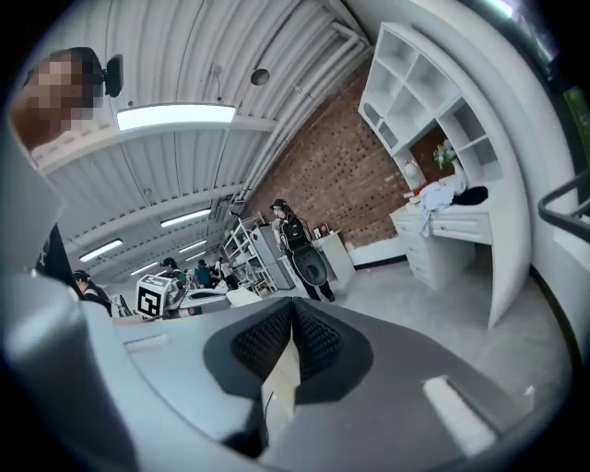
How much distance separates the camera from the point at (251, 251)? 352.4 centimetres
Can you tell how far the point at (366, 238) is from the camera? 196.9 centimetres
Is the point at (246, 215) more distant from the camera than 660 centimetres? no
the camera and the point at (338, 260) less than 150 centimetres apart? no
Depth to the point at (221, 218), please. 423.2 centimetres
